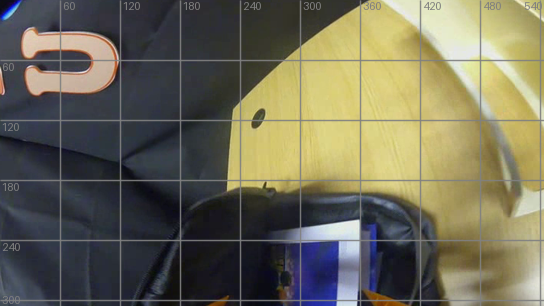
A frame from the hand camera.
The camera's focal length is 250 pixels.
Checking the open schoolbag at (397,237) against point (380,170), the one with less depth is the open schoolbag at (397,237).
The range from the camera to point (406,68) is 0.294 m.
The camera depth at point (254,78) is 0.644 m.
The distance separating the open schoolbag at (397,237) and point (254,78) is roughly 0.575 m.
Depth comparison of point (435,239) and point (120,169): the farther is point (120,169).
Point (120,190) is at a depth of 0.807 m.
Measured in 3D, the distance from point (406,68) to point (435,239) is 0.261 m.
